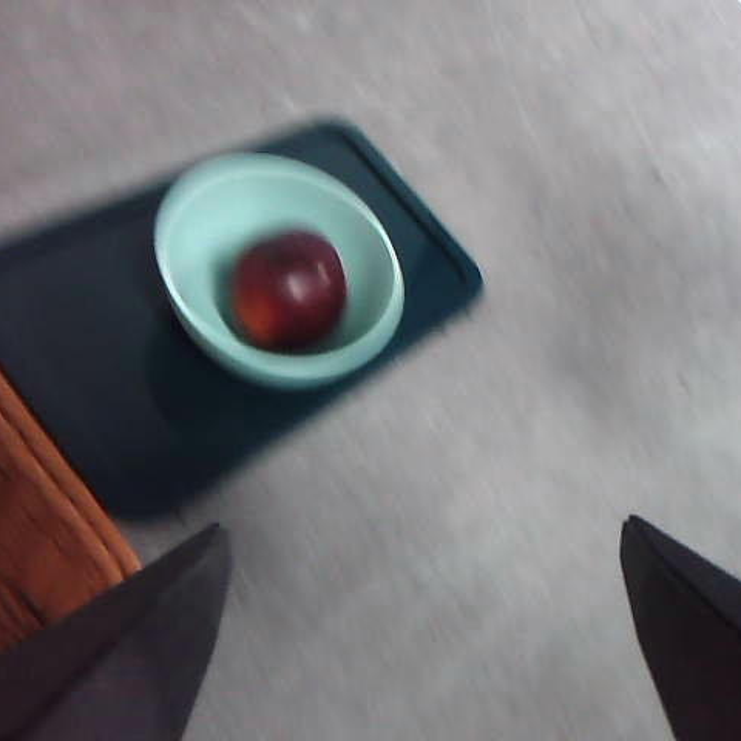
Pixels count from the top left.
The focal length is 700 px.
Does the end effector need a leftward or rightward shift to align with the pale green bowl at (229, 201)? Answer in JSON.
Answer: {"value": "left"}
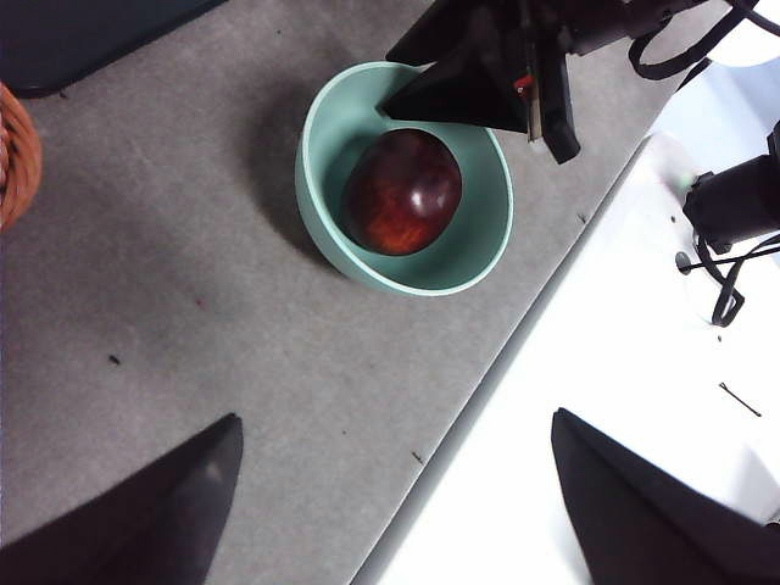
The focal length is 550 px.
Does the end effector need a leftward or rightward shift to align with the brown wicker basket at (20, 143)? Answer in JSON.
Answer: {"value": "left"}
